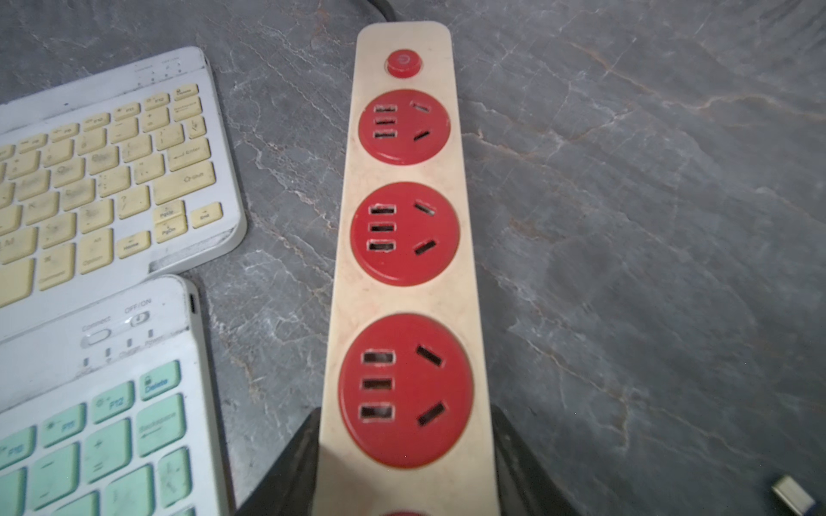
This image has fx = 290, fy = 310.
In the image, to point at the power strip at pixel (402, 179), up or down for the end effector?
up
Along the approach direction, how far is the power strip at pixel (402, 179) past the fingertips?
0.045 m
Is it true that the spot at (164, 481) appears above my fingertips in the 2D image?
no
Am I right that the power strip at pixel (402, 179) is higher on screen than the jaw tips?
yes
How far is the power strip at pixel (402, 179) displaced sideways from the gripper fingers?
left 0.002 m
